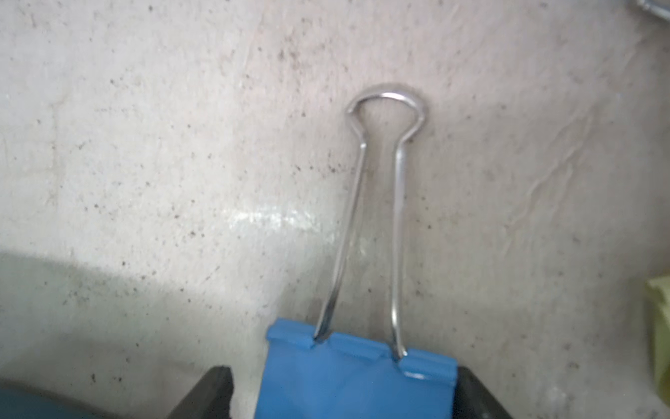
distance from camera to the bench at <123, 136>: 12.2 centimeters
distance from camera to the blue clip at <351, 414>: 8.8 centimeters
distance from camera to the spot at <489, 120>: 8.9 centimeters
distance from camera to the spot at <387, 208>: 9.9 centimeters
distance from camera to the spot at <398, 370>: 8.8 centimeters
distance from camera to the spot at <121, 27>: 11.7 centimeters
